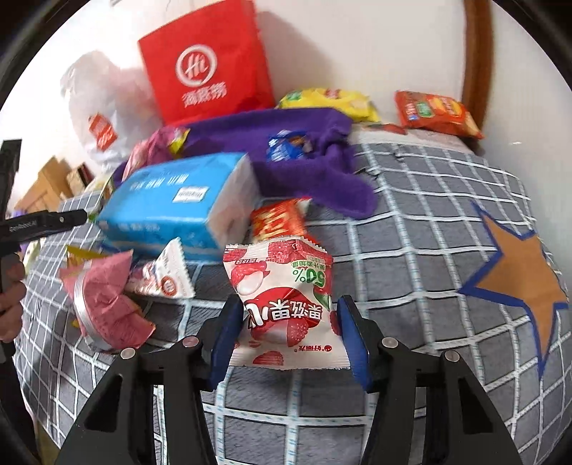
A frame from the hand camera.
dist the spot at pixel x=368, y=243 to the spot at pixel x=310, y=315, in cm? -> That's roughly 9.1 centimeters.
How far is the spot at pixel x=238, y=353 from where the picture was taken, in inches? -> I'd estimate 3.9 inches.
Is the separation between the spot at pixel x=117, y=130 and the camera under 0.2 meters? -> No
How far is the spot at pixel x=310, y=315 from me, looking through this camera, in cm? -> The camera is 10.0 centimeters from the spot at pixel x=310, y=315.
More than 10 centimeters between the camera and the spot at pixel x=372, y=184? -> Yes
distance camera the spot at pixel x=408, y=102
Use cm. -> 31.7 centimeters from the camera.
